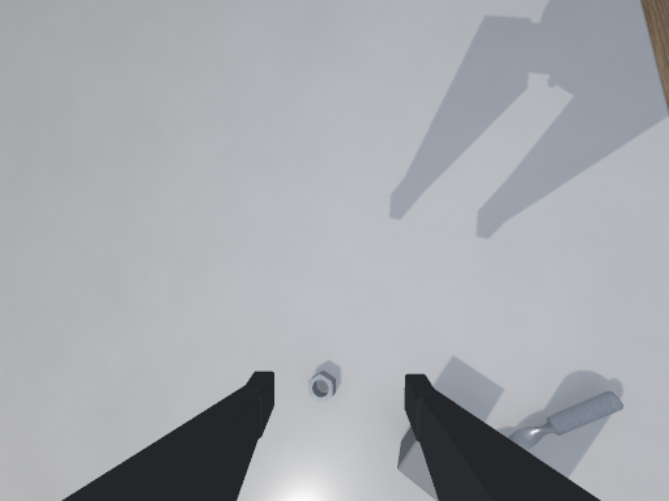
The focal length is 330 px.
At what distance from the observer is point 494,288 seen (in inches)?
7.82

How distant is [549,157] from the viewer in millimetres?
197

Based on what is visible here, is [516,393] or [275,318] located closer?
[516,393]

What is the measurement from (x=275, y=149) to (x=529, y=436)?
0.796ft

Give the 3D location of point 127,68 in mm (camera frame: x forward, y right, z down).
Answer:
(290, -183, -161)

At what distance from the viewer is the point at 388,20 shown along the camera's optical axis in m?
0.231

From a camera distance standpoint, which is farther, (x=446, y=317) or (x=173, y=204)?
(x=173, y=204)

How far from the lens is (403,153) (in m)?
0.220

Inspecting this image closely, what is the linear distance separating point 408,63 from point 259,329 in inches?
8.36

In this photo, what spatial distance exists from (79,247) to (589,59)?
402 mm

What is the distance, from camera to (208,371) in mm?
244

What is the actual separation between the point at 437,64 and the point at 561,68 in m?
0.073

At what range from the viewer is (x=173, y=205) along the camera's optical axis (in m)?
0.265

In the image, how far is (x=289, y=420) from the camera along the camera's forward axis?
22.5 cm

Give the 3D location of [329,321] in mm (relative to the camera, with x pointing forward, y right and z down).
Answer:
(223, -3, 48)

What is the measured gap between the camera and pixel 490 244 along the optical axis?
20.1 cm

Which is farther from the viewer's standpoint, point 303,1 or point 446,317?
point 303,1
